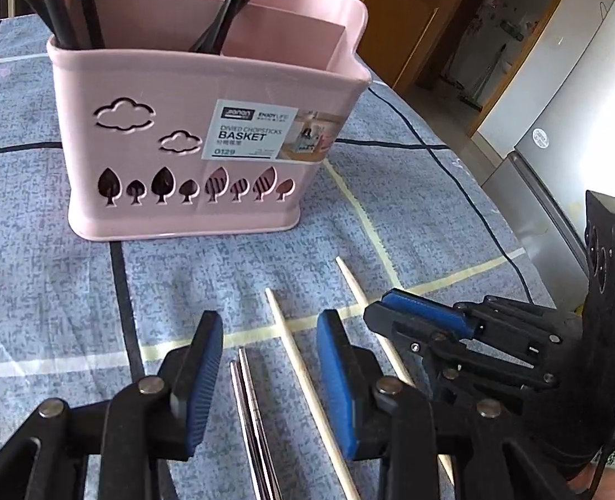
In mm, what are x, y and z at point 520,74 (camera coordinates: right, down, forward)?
(1739, -1331, 2060)

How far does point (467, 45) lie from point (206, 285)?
3.675 meters

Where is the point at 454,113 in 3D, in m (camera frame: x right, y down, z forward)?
(1.421, -1.254, 2.843)

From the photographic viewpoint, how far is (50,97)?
0.651 feet

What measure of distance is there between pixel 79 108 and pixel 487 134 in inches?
119.62

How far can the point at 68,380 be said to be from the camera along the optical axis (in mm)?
115

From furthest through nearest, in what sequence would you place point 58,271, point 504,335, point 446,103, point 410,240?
point 446,103
point 410,240
point 504,335
point 58,271

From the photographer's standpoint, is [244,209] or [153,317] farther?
[244,209]

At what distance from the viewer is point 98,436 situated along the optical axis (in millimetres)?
61

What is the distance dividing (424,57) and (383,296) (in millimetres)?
1870

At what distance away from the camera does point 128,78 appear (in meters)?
0.101

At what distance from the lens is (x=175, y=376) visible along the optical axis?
0.270 feet

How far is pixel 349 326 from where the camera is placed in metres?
0.193

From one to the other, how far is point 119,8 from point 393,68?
68.91 inches

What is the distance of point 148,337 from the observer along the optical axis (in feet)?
0.472

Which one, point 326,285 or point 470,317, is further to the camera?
point 326,285

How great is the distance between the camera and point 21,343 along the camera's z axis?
0.112 m
